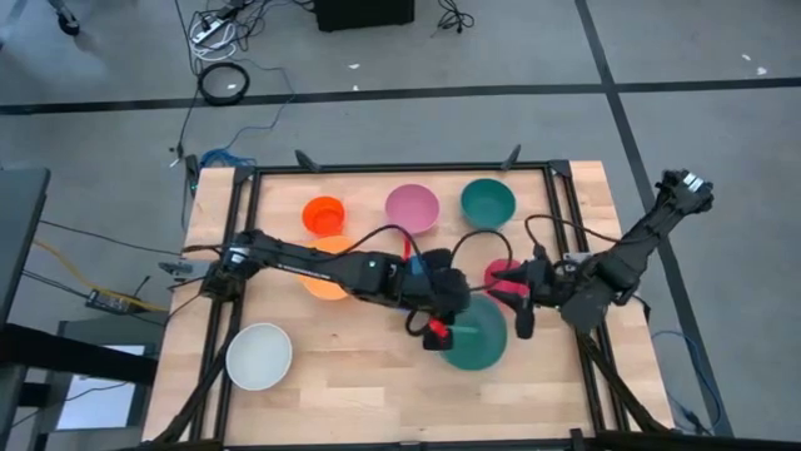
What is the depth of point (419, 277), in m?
0.612
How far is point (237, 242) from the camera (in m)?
0.704
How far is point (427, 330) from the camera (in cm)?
73.0
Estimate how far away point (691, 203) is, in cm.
69.8
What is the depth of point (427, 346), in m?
0.721
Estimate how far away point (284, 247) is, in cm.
64.9
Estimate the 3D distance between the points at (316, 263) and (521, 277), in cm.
41.2
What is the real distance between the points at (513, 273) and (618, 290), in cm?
18.7
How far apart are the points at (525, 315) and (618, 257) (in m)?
0.189
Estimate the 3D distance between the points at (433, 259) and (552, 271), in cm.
21.7
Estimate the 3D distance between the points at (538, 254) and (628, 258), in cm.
15.4
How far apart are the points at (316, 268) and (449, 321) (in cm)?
26.9
